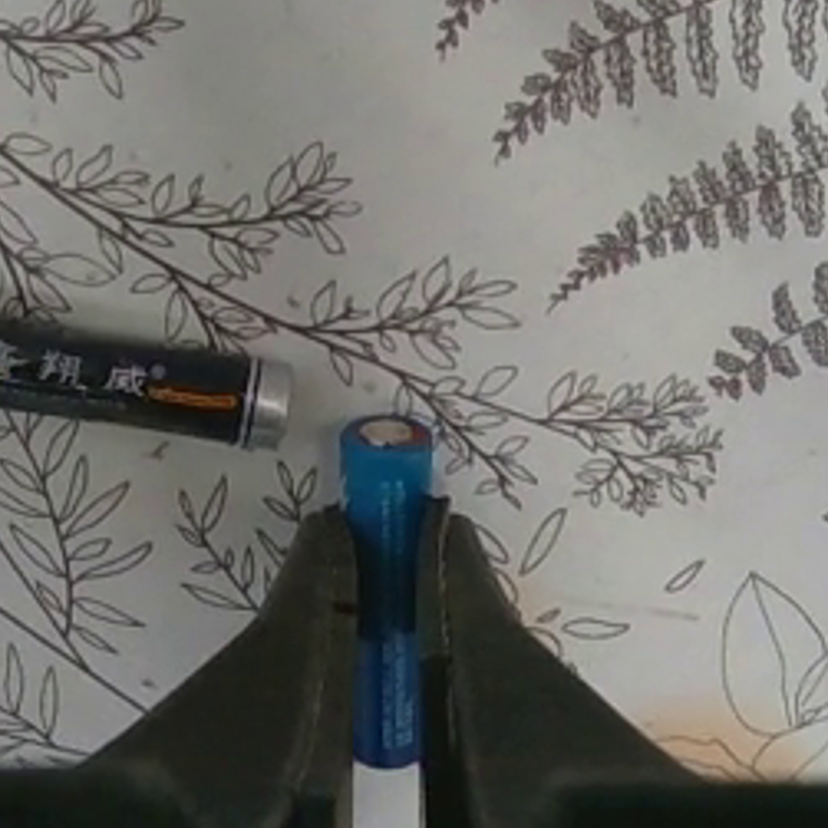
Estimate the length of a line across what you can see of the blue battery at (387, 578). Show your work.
Physical span ≈ 4.2 cm
Edge pixels: (387, 417), (387, 766)
Span in the image = 766 − 417 = 349 px
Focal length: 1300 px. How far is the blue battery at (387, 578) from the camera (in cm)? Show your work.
Distance from the camera = focal length × physical span ÷ span in the image = 1300 × 4.2 ÷ 349 = 15.6 cm
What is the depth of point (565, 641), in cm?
16.2
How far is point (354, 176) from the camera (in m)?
0.136
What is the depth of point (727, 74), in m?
0.136
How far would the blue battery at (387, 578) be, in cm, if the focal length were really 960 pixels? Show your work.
Distance from the camera = focal length × physical span ÷ span in the image = 960 × 4.2 ÷ 349 = 11.6 cm
